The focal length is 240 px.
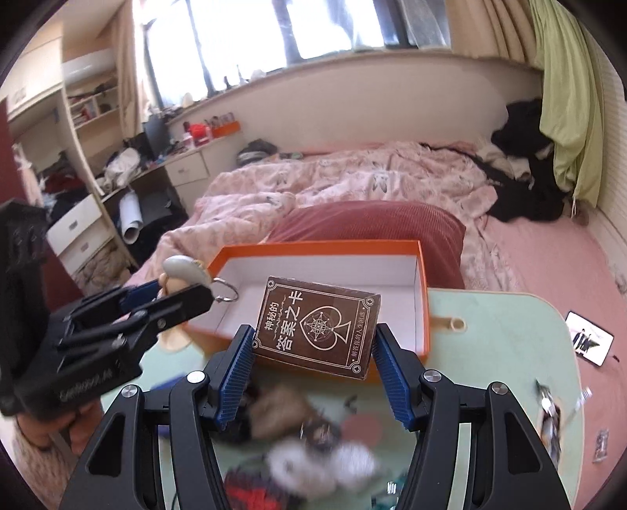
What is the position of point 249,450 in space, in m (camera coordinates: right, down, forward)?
(-0.058, 0.166, 0.166)

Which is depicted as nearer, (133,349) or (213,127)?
(133,349)

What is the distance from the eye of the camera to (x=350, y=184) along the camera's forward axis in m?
0.63

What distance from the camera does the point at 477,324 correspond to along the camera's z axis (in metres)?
0.21

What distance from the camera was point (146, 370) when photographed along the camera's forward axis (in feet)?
0.82

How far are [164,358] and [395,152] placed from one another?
1.07 m

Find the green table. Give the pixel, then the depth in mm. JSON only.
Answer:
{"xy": [490, 334], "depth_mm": 197}

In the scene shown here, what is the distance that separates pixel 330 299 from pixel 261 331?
0.04 metres

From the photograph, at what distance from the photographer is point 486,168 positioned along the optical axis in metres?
0.79

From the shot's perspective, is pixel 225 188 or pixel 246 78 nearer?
pixel 225 188

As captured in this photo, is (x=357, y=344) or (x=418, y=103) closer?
(x=357, y=344)

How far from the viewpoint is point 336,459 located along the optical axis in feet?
0.44

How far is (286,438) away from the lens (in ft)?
0.50

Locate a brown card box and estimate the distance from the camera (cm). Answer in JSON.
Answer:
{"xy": [318, 326], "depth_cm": 10.6}

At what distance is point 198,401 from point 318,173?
0.98 meters

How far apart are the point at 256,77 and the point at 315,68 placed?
0.39 meters

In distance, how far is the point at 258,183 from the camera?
34.49 inches

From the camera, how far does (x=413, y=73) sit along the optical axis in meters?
0.85

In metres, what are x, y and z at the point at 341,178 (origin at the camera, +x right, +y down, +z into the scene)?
(0.109, -0.353, 0.916)
